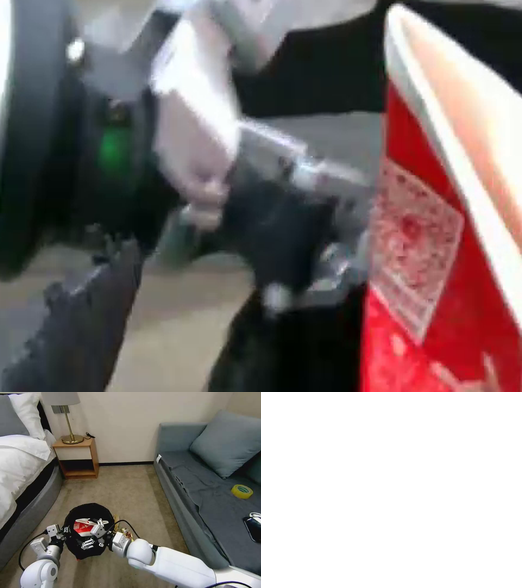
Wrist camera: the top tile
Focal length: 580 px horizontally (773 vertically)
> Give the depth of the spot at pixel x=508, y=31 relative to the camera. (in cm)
Approximately 80.9 cm
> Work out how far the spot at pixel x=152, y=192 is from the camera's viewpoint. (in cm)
Approximately 17.4 cm
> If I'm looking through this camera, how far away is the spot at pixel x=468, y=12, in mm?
Approximately 776 mm
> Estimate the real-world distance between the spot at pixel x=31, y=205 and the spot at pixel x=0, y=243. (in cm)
Approximately 1.3 cm
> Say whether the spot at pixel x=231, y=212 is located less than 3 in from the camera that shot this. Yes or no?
No
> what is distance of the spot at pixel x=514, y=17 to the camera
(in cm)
Approximately 80.3 cm
